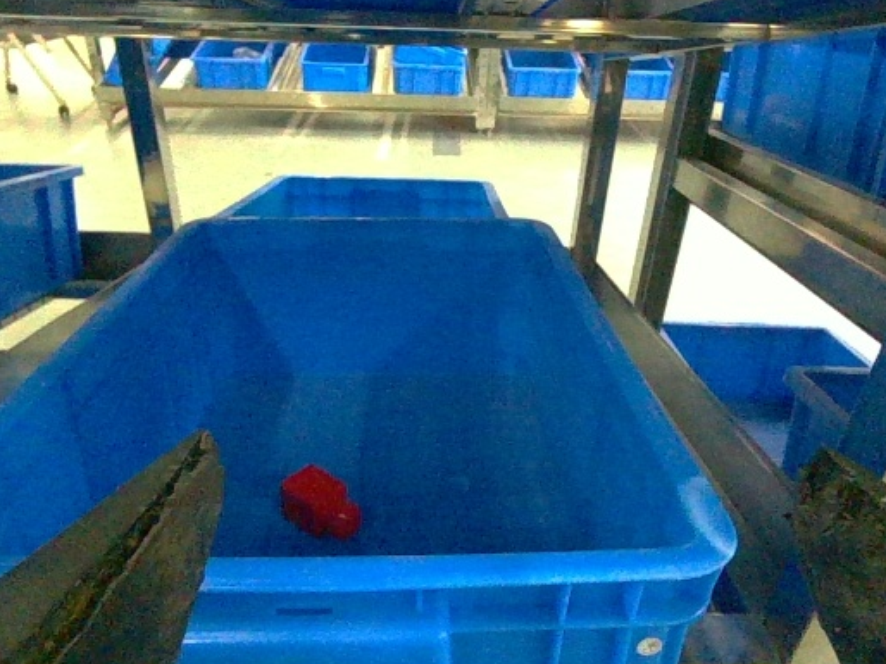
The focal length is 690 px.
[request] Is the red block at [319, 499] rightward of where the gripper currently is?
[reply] no
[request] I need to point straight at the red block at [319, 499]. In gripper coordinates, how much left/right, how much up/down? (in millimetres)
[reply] 95 millimetres left / 281 millimetres down
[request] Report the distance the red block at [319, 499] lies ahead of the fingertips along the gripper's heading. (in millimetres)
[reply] 270 millimetres
